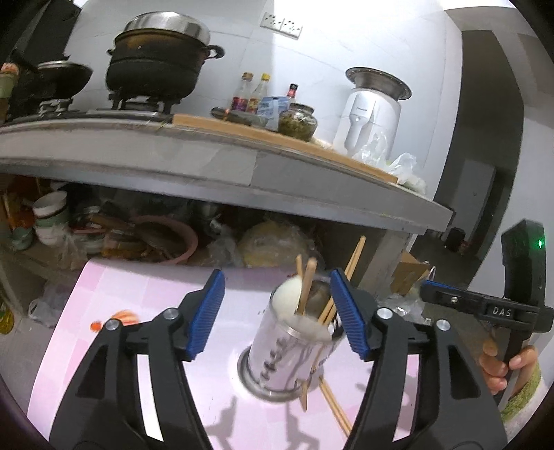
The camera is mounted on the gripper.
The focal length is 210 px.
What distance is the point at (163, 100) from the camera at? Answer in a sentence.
It's 446 millimeters away.
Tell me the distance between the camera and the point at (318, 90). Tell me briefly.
Depth: 805 millimeters.
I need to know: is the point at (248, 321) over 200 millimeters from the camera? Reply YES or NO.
YES
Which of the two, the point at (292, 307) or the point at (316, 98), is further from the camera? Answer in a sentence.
The point at (316, 98) is the more distant one.
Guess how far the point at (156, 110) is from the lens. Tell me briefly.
460 millimeters, roughly.
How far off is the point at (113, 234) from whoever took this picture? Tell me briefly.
Somewhere near 466 millimeters.
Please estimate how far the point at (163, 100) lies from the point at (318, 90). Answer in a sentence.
It's about 656 millimeters.
